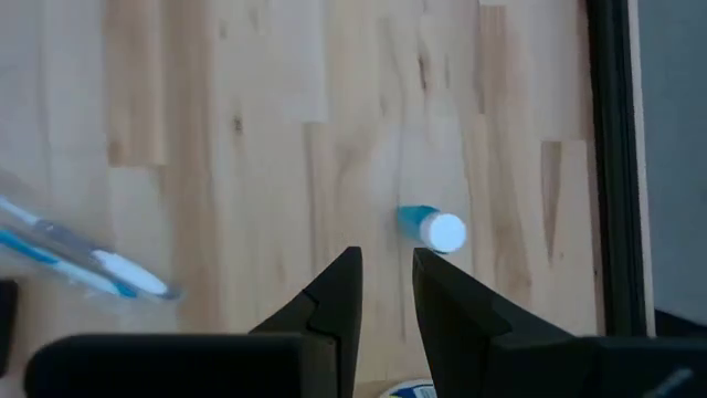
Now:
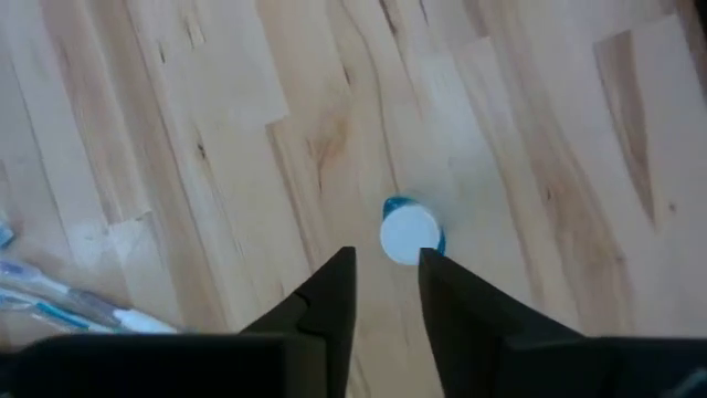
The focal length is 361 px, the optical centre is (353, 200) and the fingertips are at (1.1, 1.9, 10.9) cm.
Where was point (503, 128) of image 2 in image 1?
[479, 177]
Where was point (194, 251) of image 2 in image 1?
[203, 212]
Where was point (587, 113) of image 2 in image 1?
[529, 183]
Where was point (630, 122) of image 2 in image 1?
[551, 196]
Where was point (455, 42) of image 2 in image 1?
[463, 111]
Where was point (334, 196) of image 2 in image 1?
[347, 196]
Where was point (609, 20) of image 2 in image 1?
[552, 129]
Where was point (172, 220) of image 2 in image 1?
[187, 179]
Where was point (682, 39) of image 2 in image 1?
[585, 161]
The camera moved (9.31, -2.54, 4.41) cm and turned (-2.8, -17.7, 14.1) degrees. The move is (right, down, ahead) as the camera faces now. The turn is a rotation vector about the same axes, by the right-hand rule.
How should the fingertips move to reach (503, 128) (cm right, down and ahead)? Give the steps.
In image 1: (479, 177)
Lens distortion: small
Without the rotation = (479, 177) rotated by (2.8, 17.7, -14.1) degrees = (610, 103)
Parallax in x = 610 - 503 = 107 px
Pixels from centre = 610 - 353 = 257 px
Depth = (focal length * move right - pixels from centre * move ahead) / parallax = (361 * 9.31 - 257 * 4.41) / 107 = (3360.91 - 1133.37) / 107 = 2227.54 / 107 = 20.8 cm
Right of the camera = (x - centre x) * depth / focal length = (503 - 353) * 20.8 / 361 = 8.6 cm
Down from the camera = (y - centre y) * depth / focal length = (128 - 200) * 20.8 / 361 = -4.1 cm
From the fingertips = (right, down, depth) - fingertips = (8.6, -4.1, 20.8) - (1.1, 1.9, 10.9) = (7.5, -6.0, 9.9) cm
Is that point where the fingertips would close? no
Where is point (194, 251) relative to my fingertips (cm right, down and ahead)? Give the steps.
In image 1: (203, 212)
Lens distortion: small
Without the rotation = (203, 212) rotated by (2.8, 17.7, -14.1) degrees = (326, 215)
Parallax in x = 326 - 194 = 132 px
Pixels from centre = 326 - 353 = -27 px
Depth = (focal length * move right - pixels from centre * move ahead) / parallax = (361 * 9.31 - (-27) * 4.41) / 132 = (3360.91 - (-119.07)) / 132 = 3479.98 / 132 = 26.4 cm
Right of the camera = (x - centre x) * depth / focal length = (194 - 353) * 26.4 / 361 = -11.6 cm
Down from the camera = (y - centre y) * depth / focal length = (251 - 200) * 26.4 / 361 = 3.7 cm
From the fingertips = (right, down, depth) - fingertips = (-11.6, 3.7, 26.4) - (1.1, 1.9, 10.9) = (-12.7, 1.8, 15.5) cm
Is that point where the fingertips would close? no
